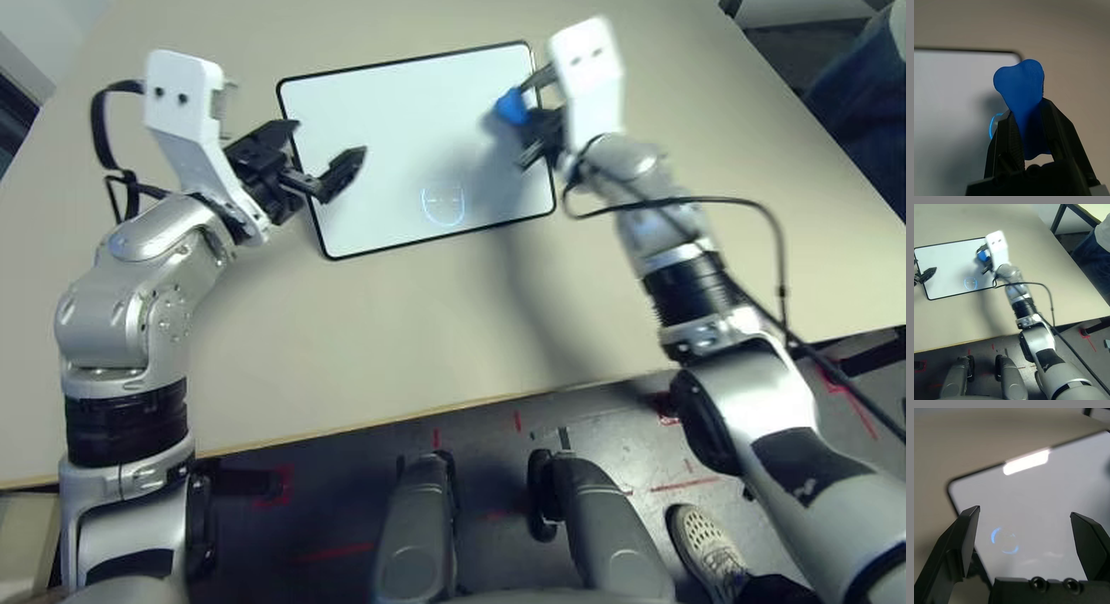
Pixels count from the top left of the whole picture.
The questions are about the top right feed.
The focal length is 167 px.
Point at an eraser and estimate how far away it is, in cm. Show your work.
Location: (1024, 92)
Opposite edges: (1014, 65), (1042, 153)
Size in the image = √((1042 - 1014)² + (153 - 65)²) = 92 px
Real size ≈ 7.6 cm
Distance = focal length · real size / size in the image = 167 · 7.6 / 92 = 13.8 cm
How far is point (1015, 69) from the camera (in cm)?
13.4
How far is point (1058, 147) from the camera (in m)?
0.086
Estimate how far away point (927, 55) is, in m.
0.226
